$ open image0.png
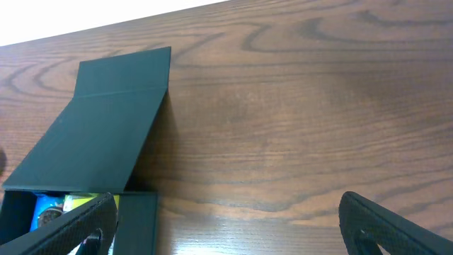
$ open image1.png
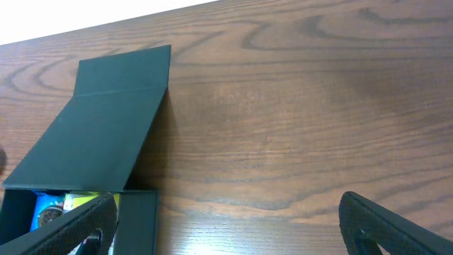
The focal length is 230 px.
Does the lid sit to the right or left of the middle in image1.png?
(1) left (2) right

(1) left

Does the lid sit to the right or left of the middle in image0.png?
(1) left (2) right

(1) left

